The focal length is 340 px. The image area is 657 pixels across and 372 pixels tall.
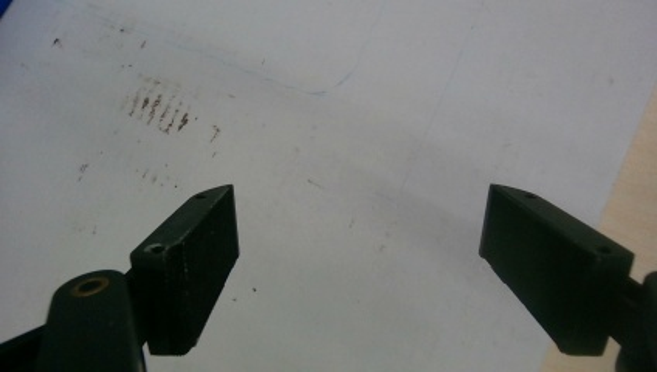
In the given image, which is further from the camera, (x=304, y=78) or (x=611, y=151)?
(x=304, y=78)

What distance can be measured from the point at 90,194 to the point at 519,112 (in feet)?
1.15

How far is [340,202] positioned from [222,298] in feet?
0.37

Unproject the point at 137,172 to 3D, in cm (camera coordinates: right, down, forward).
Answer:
(-16.3, -1.1, 28.7)

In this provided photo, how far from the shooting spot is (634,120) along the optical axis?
0.22 m

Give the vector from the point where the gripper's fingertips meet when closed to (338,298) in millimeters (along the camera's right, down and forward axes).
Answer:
(-1, 72, 122)

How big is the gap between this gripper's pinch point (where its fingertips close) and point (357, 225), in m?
0.13

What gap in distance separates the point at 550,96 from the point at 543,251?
0.660 ft

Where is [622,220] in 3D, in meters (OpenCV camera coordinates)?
(0.184, 0.022, 0.209)

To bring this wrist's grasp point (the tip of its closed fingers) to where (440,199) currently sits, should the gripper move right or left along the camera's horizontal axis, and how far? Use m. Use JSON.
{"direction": "right", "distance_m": 0.069}

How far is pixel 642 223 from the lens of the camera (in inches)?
8.14

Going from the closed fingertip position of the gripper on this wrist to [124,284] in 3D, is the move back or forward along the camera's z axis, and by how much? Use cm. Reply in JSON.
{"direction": "back", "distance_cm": 4.9}

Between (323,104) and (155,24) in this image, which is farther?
(155,24)

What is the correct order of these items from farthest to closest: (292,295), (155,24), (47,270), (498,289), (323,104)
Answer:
(155,24), (47,270), (323,104), (292,295), (498,289)

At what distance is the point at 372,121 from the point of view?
0.835 feet

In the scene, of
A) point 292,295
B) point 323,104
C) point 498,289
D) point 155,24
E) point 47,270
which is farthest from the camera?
point 155,24

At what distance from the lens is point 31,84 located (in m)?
0.33

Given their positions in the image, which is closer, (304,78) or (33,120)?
(304,78)

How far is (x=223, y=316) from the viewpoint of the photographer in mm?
248

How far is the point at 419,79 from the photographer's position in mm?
253

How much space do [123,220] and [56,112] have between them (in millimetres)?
137

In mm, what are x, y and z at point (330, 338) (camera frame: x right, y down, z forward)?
(2, 105, 230)

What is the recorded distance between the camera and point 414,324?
0.22m

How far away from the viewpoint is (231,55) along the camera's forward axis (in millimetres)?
291

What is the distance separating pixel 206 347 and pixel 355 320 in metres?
0.11

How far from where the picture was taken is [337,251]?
240 millimetres

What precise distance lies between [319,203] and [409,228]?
0.219 ft
